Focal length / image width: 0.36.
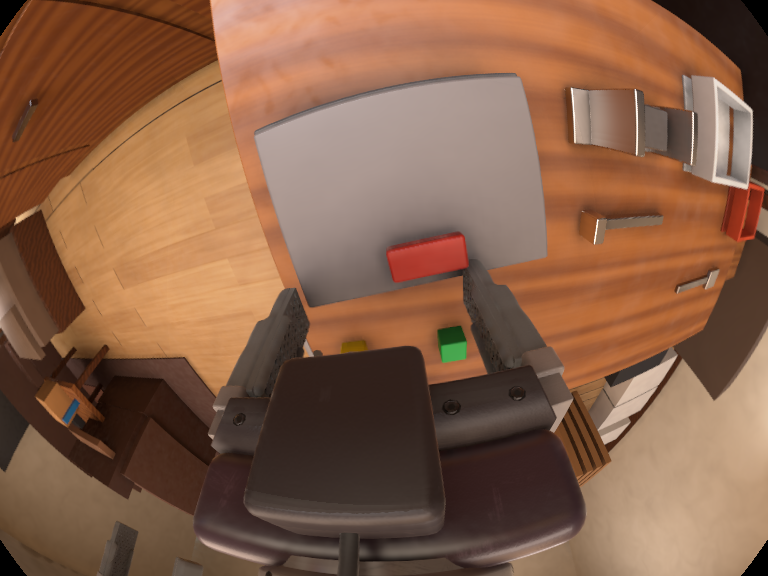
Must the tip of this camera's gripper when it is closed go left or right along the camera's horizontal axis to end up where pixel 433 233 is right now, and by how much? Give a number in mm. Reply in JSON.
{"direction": "right", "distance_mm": 28}

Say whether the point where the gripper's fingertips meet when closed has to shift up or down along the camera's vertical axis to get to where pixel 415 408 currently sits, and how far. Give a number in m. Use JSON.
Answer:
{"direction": "down", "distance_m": 0.016}

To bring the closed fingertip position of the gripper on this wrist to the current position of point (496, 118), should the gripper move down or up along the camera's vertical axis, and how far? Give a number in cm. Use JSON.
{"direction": "up", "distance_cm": 9.2}

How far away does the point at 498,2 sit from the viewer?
115 millimetres

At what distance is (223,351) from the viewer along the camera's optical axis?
1356 millimetres

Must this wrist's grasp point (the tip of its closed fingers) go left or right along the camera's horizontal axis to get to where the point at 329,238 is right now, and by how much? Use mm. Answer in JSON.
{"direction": "left", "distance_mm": 28}

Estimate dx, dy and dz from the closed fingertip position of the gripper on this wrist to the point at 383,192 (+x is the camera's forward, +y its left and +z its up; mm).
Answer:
(-23, -1, 52)

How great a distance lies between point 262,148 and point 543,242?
0.167 meters

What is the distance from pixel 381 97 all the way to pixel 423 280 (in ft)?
0.333

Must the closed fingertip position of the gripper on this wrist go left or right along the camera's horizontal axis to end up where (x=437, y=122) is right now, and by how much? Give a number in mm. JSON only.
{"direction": "right", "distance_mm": 28}

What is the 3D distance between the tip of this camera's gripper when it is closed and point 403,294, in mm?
98

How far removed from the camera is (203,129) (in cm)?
76.3

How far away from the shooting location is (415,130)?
0.122 metres

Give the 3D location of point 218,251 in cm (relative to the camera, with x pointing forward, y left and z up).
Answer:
(103.7, 71.1, 15.7)

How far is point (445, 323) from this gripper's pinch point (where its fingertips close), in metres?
0.135

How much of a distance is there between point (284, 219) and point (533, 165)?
14.0 centimetres

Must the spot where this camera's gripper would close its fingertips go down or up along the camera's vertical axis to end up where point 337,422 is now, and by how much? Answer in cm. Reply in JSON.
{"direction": "down", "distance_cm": 1.9}

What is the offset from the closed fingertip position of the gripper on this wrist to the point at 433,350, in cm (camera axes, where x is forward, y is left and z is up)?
(13.5, -5.6, -6.4)

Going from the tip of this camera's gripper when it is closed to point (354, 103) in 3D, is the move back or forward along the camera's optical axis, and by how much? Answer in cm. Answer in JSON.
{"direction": "back", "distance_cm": 4.2}

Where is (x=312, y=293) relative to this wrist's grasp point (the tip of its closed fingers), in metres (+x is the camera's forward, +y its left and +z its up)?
(0.001, 0.040, 0.000)
